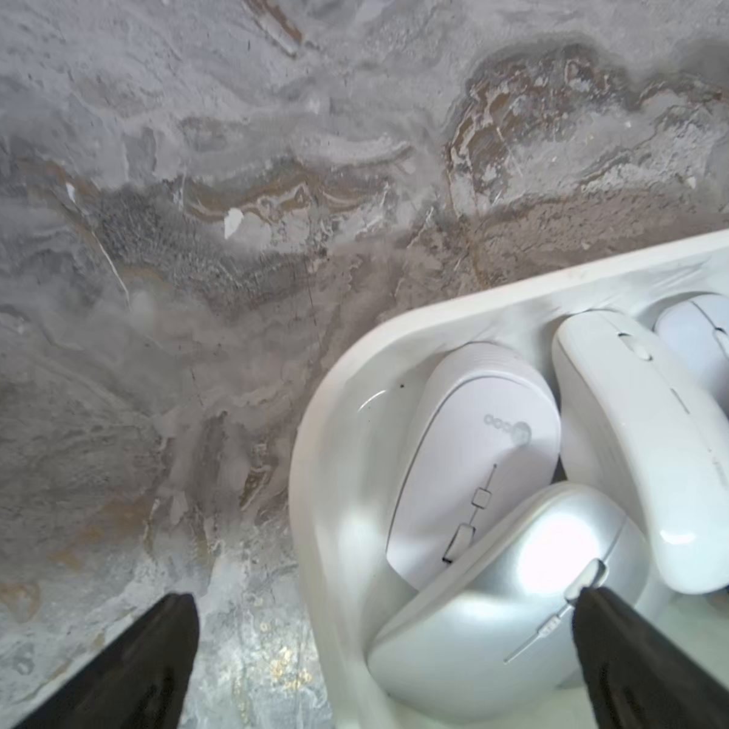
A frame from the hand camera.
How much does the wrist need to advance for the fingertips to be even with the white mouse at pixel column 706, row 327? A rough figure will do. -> 111 mm
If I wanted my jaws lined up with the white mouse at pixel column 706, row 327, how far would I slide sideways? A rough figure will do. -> right 145 mm
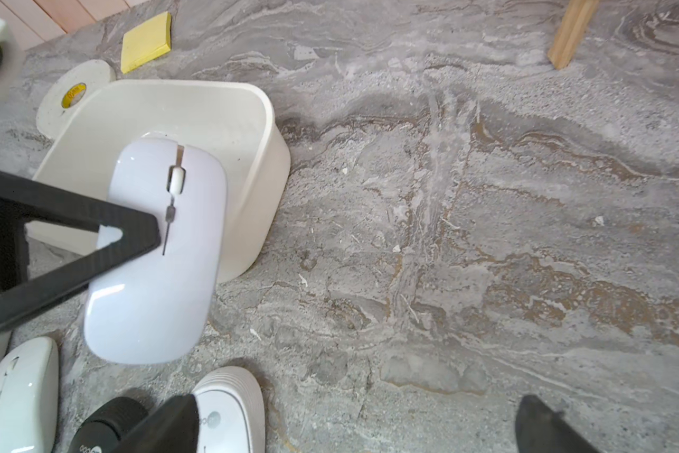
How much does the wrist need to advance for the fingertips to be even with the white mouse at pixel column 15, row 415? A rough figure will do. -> 121 mm
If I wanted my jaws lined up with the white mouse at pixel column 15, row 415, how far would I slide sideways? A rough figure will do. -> left 274 mm
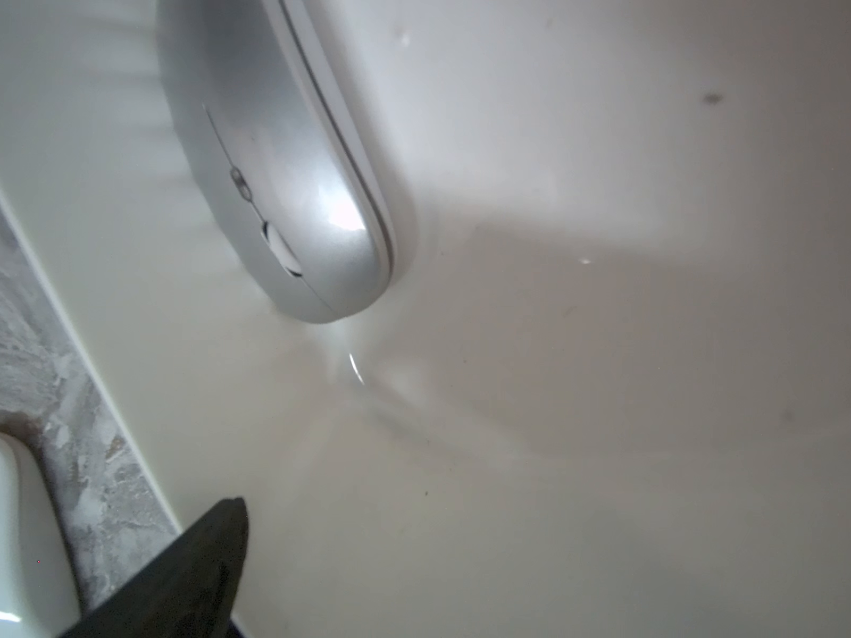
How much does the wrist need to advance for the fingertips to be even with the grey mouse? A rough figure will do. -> 39 mm
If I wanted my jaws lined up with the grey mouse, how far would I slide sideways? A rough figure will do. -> left 38 mm
